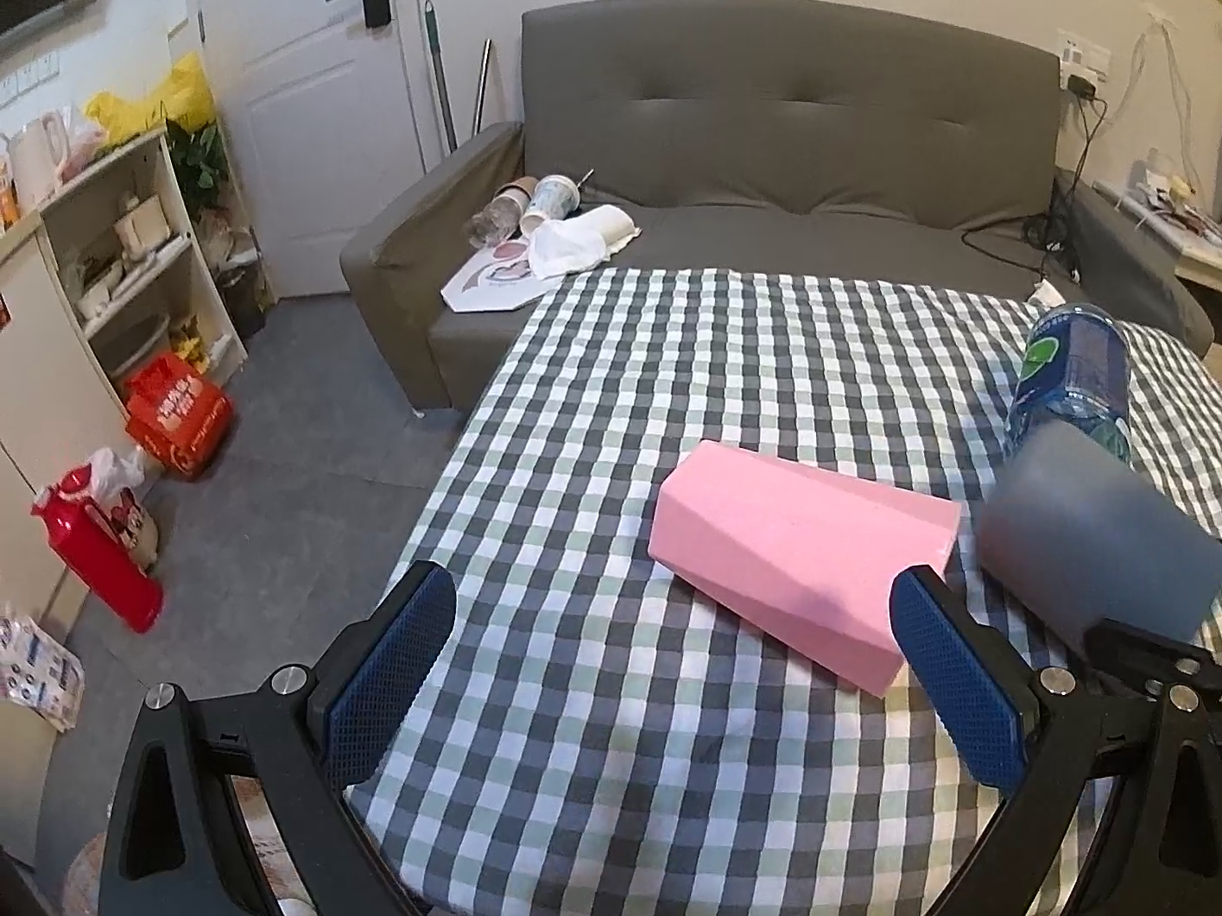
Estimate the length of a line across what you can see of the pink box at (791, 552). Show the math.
True size ≈ 5.5 cm
Edge pixels: (759, 627), (827, 471)
Apparent size = √((827 − 759)² + (627 − 471)²) = 170 px
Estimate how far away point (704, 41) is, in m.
0.844
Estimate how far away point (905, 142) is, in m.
0.886
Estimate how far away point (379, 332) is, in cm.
75.9
